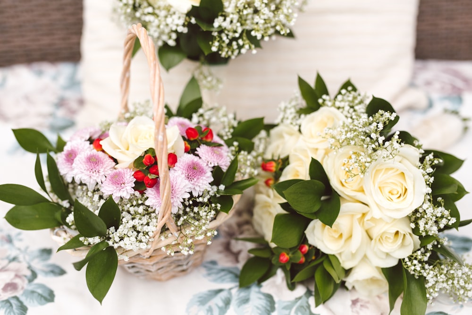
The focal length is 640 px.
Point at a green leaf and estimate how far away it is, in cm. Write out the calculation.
Pixel: (34, 216)
Opposite edges: (5, 218), (61, 209)
Span in the image = sqrt((61 - 5)^2 + (218 - 209)^2) = 57 px
True span ≈ 6.6 cm
Distance = focal length * true span / span in the image = 640 * 6.6 / 57 = 74.1 cm
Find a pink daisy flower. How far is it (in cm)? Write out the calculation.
Pixel: (175, 192)
Opposite edges: (144, 203), (189, 183)
Span in the image = sqrt((189 - 144)^2 + (203 - 183)^2) = 49 px
True span ≈ 5.5 cm
Distance = focal length * true span / span in the image = 640 * 5.5 / 49 = 71.8 cm
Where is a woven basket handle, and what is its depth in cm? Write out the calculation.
Pixel: (157, 117)
Opposite edges: (135, 25), (172, 233)
Span in the image = sqrt((172 - 135)^2 + (233 - 25)^2) = 211 px
True span ≈ 22.6 cm
Distance = focal length * true span / span in the image = 640 * 22.6 / 211 = 68.5 cm
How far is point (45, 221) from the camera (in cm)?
75.0
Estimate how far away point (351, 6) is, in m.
0.987
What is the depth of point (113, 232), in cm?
71.5
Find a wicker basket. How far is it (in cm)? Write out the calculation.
Pixel: (164, 222)
Opposite edges: (138, 23), (159, 278)
Span in the image = sqrt((159 - 138)^2 + (278 - 23)^2) = 256 px
True span ≈ 29.4 cm
Distance = focal length * true span / span in the image = 640 * 29.4 / 256 = 73.5 cm
